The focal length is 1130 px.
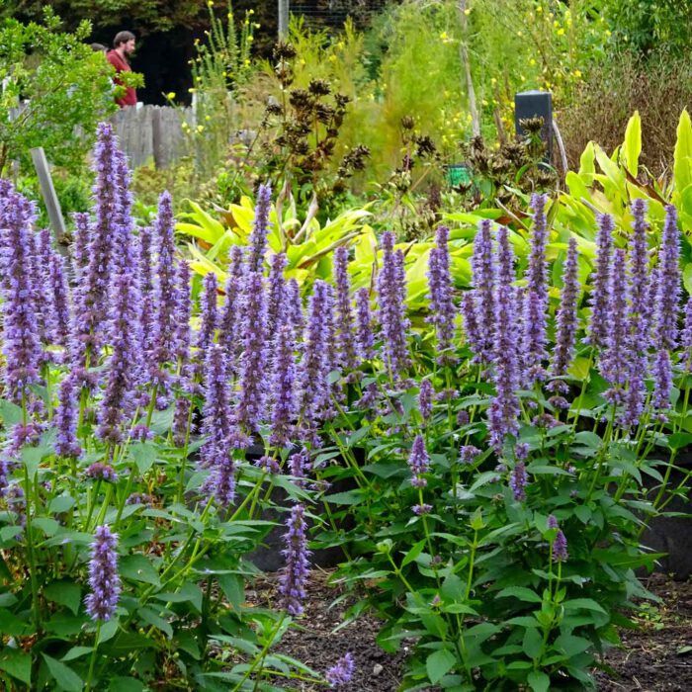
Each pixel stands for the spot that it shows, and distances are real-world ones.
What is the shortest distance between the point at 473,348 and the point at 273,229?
8.29ft

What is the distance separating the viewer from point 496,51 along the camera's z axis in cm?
1462

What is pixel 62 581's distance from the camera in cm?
221

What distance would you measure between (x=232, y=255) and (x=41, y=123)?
7.17 metres

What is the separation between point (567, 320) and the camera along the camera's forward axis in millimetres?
2762

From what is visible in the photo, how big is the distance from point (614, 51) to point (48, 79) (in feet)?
20.6

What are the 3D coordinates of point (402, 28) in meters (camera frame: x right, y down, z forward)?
(1.07, -5.98, 21.23)

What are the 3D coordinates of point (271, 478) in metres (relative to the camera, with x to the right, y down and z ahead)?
(-0.16, 0.29, 2.44)

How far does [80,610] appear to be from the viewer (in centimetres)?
227

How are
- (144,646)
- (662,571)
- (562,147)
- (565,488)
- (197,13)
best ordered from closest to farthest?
1. (144,646)
2. (565,488)
3. (662,571)
4. (562,147)
5. (197,13)

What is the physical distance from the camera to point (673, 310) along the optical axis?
9.70ft

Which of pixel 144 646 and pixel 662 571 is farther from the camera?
pixel 662 571

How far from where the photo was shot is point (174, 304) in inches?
97.4

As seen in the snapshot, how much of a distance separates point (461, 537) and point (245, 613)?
525 millimetres

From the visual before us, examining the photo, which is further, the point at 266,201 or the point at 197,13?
the point at 197,13

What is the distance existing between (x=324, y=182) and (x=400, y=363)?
4.84 m

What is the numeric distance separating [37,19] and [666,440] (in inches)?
1344

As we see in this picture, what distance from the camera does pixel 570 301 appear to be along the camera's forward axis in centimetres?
275

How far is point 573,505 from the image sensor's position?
108 inches

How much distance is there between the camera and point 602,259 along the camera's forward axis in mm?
2770

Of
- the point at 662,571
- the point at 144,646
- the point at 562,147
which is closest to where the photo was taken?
the point at 144,646

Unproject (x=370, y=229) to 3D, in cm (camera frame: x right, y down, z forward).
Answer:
(11, -55, 535)
